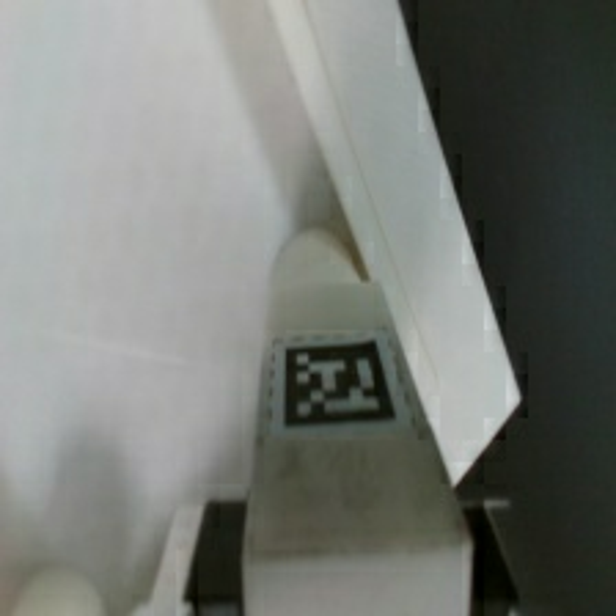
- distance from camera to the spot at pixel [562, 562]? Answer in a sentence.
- The camera sees the spot at pixel [562, 562] at a depth of 18.5 cm.
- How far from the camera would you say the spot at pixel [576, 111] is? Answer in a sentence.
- Looking through the camera, the spot at pixel [576, 111] is about 15.4 cm away.
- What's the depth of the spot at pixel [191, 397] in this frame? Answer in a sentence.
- The spot at pixel [191, 397] is at a depth of 15.2 cm.
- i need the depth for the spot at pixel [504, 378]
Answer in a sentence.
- The camera depth at the spot at pixel [504, 378] is 13.6 cm.
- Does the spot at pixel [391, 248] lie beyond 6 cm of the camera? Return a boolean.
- True
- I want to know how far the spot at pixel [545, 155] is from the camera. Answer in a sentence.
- In camera coordinates, the spot at pixel [545, 155] has a depth of 15.5 cm.
